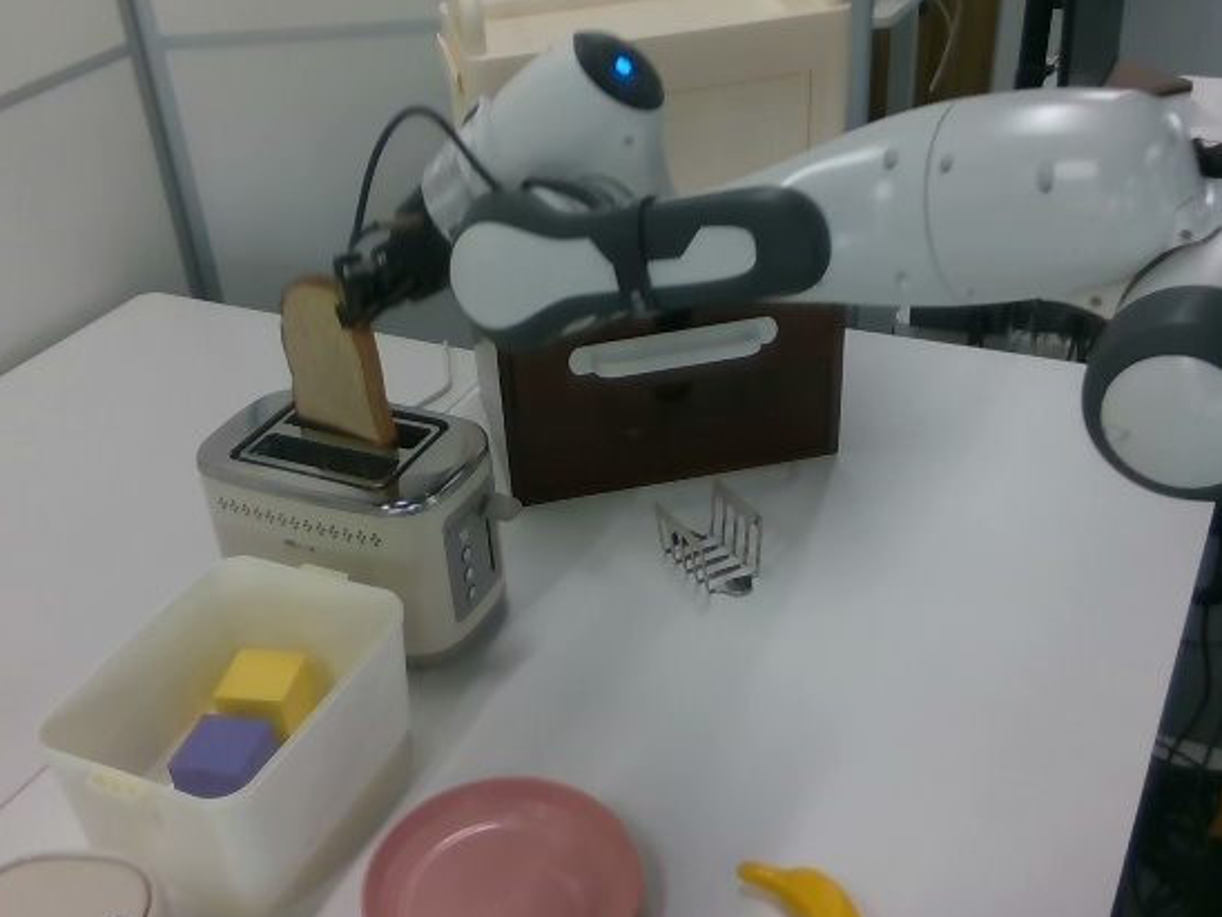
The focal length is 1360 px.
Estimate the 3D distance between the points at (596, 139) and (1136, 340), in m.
0.375
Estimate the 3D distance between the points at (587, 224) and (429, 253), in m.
0.235
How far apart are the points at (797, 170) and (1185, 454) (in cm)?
24.7
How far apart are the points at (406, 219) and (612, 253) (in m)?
0.267
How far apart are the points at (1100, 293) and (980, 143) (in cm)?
10.0
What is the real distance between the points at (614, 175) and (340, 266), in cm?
25.0
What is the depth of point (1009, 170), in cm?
66.8
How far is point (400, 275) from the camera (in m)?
1.046
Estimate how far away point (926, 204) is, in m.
0.697
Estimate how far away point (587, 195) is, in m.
0.859
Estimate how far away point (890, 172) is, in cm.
71.0
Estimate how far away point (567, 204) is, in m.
0.840
